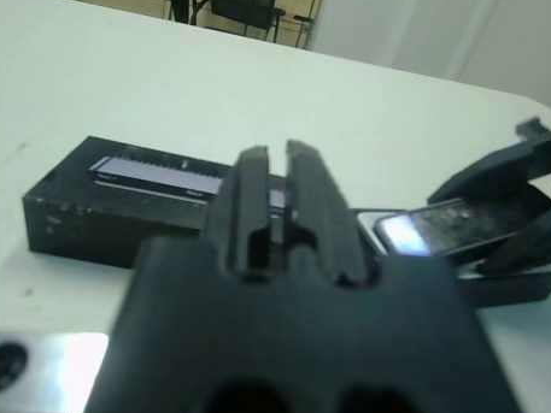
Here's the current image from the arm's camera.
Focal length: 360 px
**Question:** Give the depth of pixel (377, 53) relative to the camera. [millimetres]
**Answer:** 2493 millimeters

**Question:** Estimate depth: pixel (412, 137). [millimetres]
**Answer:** 369 millimeters

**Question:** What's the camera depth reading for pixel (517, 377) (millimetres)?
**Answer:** 143 millimeters

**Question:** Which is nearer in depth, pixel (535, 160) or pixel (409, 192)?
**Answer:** pixel (535, 160)

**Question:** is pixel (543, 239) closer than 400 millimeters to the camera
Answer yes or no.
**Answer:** yes

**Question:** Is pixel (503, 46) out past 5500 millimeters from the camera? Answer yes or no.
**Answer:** no

